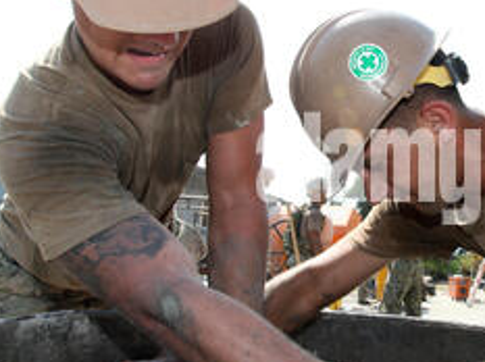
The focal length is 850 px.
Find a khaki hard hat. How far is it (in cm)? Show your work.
Pixel: (356, 73)
Endpoints: (304, 125), (413, 19)
Apparent size = √((413 − 304)² + (125 − 19)²) = 152 px
Physical size ≈ 23.4 cm
Distance = focal length × physical size / apparent size = 850 × 23.4 / 152 = 130.9 cm
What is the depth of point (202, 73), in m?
1.404
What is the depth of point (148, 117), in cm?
132.1
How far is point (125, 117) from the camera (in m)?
1.286
